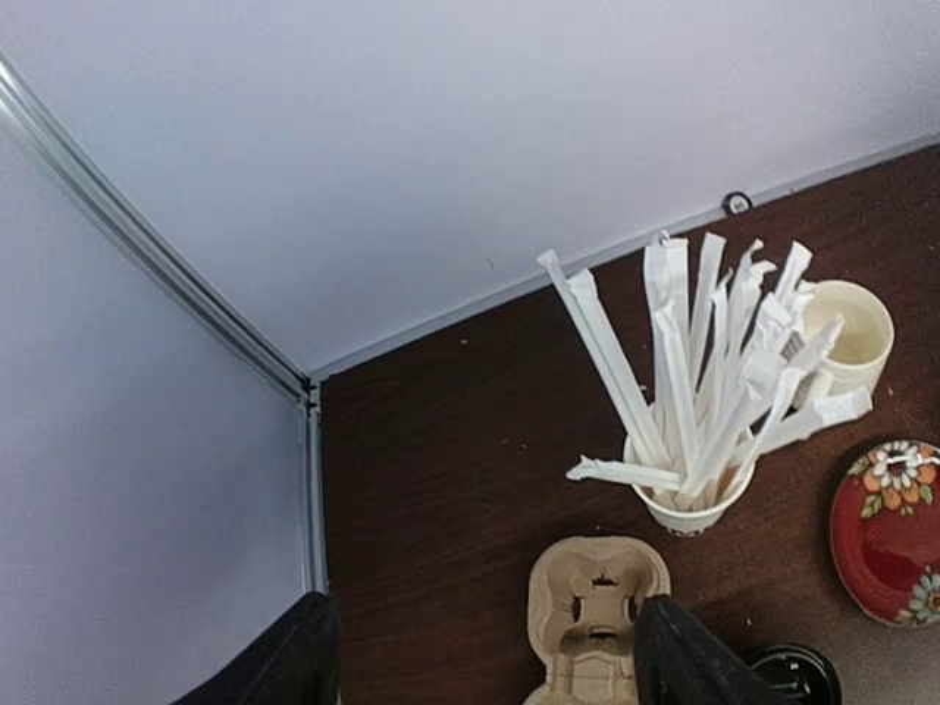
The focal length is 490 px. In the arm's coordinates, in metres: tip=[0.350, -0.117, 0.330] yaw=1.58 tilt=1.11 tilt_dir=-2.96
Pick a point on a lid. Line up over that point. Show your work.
Lid: pixel (801, 674)
Going straight down, the gripper lands at: (621, 667)
Gap right in the picture ≈ 0.128 m
Gap up in the picture ≈ -0.030 m
Picture right, in the arm's axes = (cos(yaw), sin(yaw)) = (cos(1.58), sin(1.58)) = (-0.009, 1.000)
Picture up, in the arm's axes = (-sin(yaw), cos(yaw)) = (-1.000, -0.009)
Move = gap right × picture right + gap up × picture up = 0.128 × (-0.009, 1.000) + (-0.030) × (-1.000, -0.009) = (0.029, 0.128) m
New position = tip + move = (0.350, -0.117) + (0.029, 0.128) = (0.379, 0.011) m
Length of the move = √(0.029² + 0.128²) = 0.131 m
Lined up already (within 0.02 m)? 0.131 ≥ 0.02, so no
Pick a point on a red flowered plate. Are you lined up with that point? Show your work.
Red flowered plate: pixel (886, 513)
Going straight down, the gripper lands at: (621, 667)
Gap right in the picture ≈ 0.241 m
Gap up in the picture ≈ 0.076 m
Picture right, in the arm's axes = (cos(yaw), sin(yaw)) = (cos(1.58), sin(1.58)) = (-0.009, 1.000)
Picture up, in the arm's axes = (-sin(yaw), cos(yaw)) = (-1.000, -0.009)
Move = gap right × picture right + gap up × picture up = 0.241 × (-0.009, 1.000) + 0.076 × (-1.000, -0.009) = (-0.078, 0.240) m
New position = tip + move = (0.350, -0.117) + (-0.078, 0.240) = (0.272, 0.123) m
Length of the move = √((-0.078)² + 0.240²) = 0.252 m
Lined up (within 0.02 m)? 0.252 ≥ 0.02, so no
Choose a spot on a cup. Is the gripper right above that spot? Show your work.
Cup: pixel (854, 345)
Going straight down, the gripper lands at: (621, 667)
Gap right in the picture ≈ 0.256 m
Gap up in the picture ≈ 0.222 m
Picture right, in the arm's axes = (cos(yaw), sin(yaw)) = (cos(1.58), sin(1.58)) = (-0.009, 1.000)
Picture up, in the arm's axes = (-sin(yaw), cos(yaw)) = (-1.000, -0.009)
Move = gap right × picture right + gap up × picture up = 0.256 × (-0.009, 1.000) + 0.222 × (-1.000, -0.009) = (-0.224, 0.254) m
New position = tip + move = (0.350, -0.117) + (-0.224, 0.254) = (0.126, 0.137) m
Length of the move = √((-0.224)² + 0.254²) = 0.339 m
Lined up (within 0.02 m)? 0.339 ≥ 0.02, so no
